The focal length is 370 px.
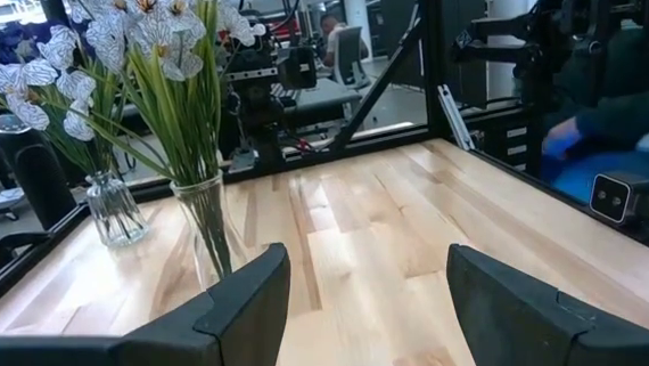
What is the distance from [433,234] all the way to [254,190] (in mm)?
358

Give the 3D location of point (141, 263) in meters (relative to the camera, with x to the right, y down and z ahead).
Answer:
(-0.241, 0.107, 0.490)

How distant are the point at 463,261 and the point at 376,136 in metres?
0.72

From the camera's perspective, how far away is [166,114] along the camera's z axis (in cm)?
26.9

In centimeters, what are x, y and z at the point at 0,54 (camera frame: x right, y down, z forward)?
(-42.1, -16.7, 49.7)

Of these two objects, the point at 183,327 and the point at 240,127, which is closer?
the point at 183,327

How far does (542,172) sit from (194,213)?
803 millimetres

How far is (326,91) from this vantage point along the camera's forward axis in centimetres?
120.4

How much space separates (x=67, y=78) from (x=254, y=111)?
0.48m

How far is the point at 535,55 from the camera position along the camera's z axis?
29.41 inches

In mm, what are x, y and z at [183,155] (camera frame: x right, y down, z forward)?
(-110, -21, 294)

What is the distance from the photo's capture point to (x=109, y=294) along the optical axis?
433 mm

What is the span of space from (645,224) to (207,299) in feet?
1.47

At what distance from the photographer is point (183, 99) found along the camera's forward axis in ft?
0.89

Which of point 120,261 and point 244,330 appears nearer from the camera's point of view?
point 244,330

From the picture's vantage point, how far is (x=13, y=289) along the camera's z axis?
49.0 centimetres

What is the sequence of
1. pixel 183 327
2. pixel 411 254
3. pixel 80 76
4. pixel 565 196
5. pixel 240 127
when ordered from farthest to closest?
pixel 240 127
pixel 565 196
pixel 411 254
pixel 80 76
pixel 183 327

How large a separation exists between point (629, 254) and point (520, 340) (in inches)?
14.59

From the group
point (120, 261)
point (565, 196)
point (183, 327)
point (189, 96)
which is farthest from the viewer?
point (120, 261)

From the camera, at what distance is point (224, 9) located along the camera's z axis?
0.29 m

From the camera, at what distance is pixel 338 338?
0.31 meters

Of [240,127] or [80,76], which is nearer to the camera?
[80,76]

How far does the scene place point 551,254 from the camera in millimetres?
358
